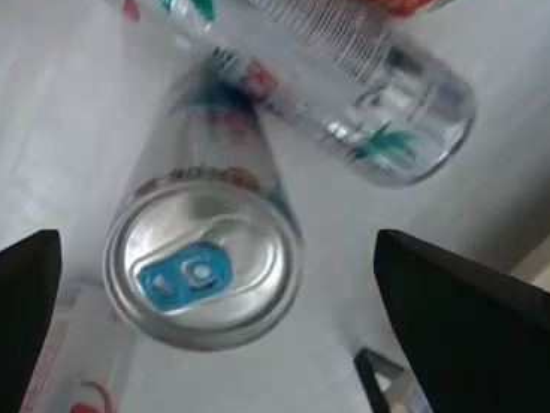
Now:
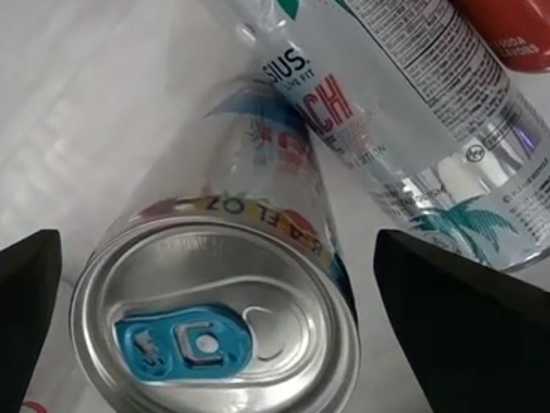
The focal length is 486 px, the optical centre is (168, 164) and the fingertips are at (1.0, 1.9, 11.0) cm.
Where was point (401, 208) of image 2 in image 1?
[339, 145]
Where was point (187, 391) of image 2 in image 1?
[198, 310]
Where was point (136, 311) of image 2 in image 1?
[149, 264]
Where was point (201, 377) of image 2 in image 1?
[204, 297]
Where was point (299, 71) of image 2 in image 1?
[230, 60]
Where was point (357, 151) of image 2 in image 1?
[292, 110]
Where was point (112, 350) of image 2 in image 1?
[140, 297]
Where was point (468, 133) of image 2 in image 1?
[369, 76]
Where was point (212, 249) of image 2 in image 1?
[190, 205]
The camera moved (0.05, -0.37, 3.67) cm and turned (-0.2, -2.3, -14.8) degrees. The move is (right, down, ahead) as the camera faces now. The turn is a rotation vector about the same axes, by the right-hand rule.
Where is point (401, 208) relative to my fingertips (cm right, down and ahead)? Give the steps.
In image 1: (339, 145)
Lens distortion: small
With the camera's turn undone = (339, 145) rotated by (0.2, 2.3, 14.8) degrees = (360, 191)
Parallax in x = 360 - 401 = -41 px
Pixels from centre = 360 - 168 = 192 px
Depth = (focal length * move right - pixels from centre * move ahead) / parallax = (486 * 0.05 - 192 * 3.67) / (-41) = (24.3 - 704.64) / (-41) = -680.34 / (-41) = 16.6 cm
Right of the camera = (x - centre x) * depth / focal length = (401 - 168) * 16.6 / 486 = 8.0 cm
Down from the camera = (y - centre y) * depth / focal length = (208 - 164) * 16.6 / 486 = 1.5 cm
From the fingertips = (right, down, depth) - fingertips = (8.0, 1.5, 16.6) - (1.0, 1.9, 11.0) = (7.0, -0.4, 5.6) cm
Would the fingertips close on that exact spot? no
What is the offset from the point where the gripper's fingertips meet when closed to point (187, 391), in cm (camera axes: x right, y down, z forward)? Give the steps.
In image 1: (198, 310)
Lens distortion: small
With the camera's turn undone = (198, 310) rotated by (0.2, 2.3, 14.8) degrees = (179, 314)
Parallax in y = 314 - 391 = -77 px
Pixels from centre = 314 - 164 = 150 px
Depth = (focal length * move down - pixels from centre * move ahead) / parallax = (486 * (-0.37) - 150 * 3.67) / (-77) = (-179.82 - 550.5) / (-77) = -730.32 / (-77) = 9.5 cm
Right of the camera = (x - centre x) * depth / focal length = (187 - 168) * 9.5 / 486 = 0.4 cm
Down from the camera = (y - centre y) * depth / focal length = (391 - 164) * 9.5 / 486 = 4.4 cm
From the fingertips = (right, down, depth) - fingertips = (0.4, 4.4, 9.5) - (1.0, 1.9, 11.0) = (-0.6, 2.5, -1.5) cm
Would the fingertips close on that exact spot? no
